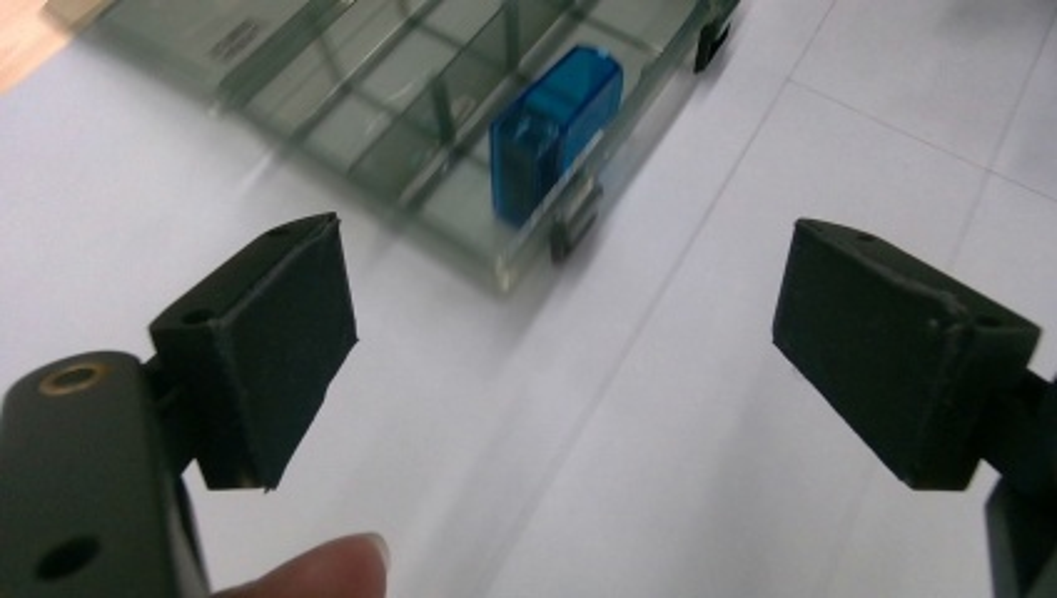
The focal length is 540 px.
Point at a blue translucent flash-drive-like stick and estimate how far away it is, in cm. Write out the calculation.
Pixel: (559, 113)
Opposite edges: (494, 189), (606, 55)
Size in the image = sqrt((606 - 494)**2 + (189 - 55)**2) = 175 px
Physical size ~ 6.2 cm
Depth = focal length * physical size / size in the image = 540 * 6.2 / 175 = 19.1 cm
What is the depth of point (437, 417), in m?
0.193
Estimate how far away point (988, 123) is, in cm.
24.2
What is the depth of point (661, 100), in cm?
24.6
